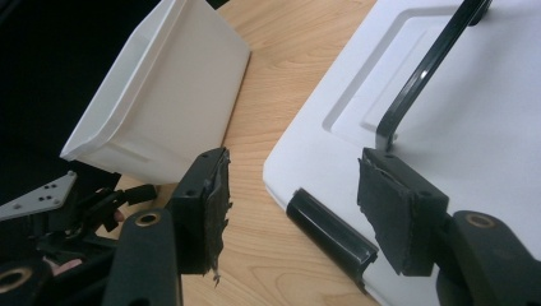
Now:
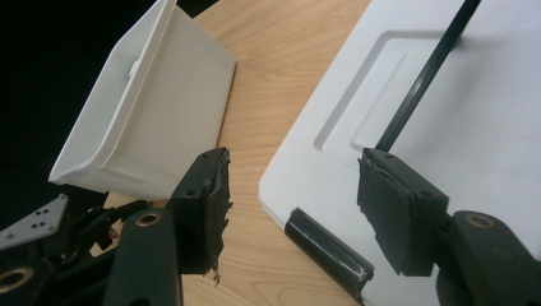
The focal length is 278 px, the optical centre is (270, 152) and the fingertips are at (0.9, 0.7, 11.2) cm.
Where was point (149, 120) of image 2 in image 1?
[159, 99]
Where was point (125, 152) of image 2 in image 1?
[133, 128]
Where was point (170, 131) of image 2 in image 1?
[179, 113]
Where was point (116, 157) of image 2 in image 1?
[123, 132]
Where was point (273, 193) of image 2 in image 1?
[277, 177]
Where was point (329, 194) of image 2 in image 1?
[335, 174]
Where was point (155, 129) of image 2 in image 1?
[164, 108]
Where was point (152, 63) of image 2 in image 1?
[164, 44]
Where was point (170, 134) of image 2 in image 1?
[179, 115]
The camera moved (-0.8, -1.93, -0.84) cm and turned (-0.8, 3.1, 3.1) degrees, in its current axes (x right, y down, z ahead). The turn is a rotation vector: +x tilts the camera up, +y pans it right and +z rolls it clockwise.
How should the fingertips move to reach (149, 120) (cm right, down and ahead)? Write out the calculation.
In image 1: (159, 99)
Lens distortion: small
Corrected for the turn = (159, 99) rotated by (0.8, -3.1, -3.1) degrees = (138, 100)
Disparity in y = 100 − 120 = -20 px
Pixels from centre = 100 − 152 = -52 px
Depth = (focal length × move down − pixels from centre × move ahead) ÷ disparity = (278 × (-1.93) − (-52) × (-0.84)) ÷ (-20) = (-536.54 − 43.68) ÷ (-20) = -580.22 ÷ (-20) = 29.0 cm
Right of the camera = (x − centre x) × depth ÷ focal length = (149 − 270) × 29.0 ÷ 278 = -12.6 cm
Down from the camera = (y − centre y) × depth ÷ focal length = (120 − 152) × 29.0 ÷ 278 = -3.3 cm
From the fingertips = (right, down, depth) − fingertips = (-12.6, -3.3, 29.0) − (0.9, 0.7, 11.2) = (-13.5, -4.0, 17.8) cm
Would the fingertips close on that exact spot? no
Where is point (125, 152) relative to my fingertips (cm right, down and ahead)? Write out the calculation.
In image 1: (133, 128)
Lens distortion: small
Corrected for the turn = (133, 128) rotated by (0.8, -3.1, -3.1) degrees = (112, 131)
Disparity in y = 131 − 152 = -21 px
Pixels from centre = 131 − 152 = -21 px
Depth = (focal length × move down − pixels from centre × move ahead) ÷ disparity = (278 × (-1.93) − (-21) × (-0.84)) ÷ (-21) = (-536.54 − 17.64) ÷ (-21) = -554.18 ÷ (-21) = 26.4 cm
Right of the camera = (x − centre x) × depth ÷ focal length = (125 − 270) × 26.4 ÷ 278 = -13.8 cm
Down from the camera = (y − centre y) × depth ÷ focal length = (152 − 152) × 26.4 ÷ 278 = 0.0 cm
From the fingertips = (right, down, depth) − fingertips = (-13.8, 0.0, 26.4) − (0.9, 0.7, 11.2) = (-14.7, -0.7, 15.2) cm
Would the fingertips close on that exact spot? no
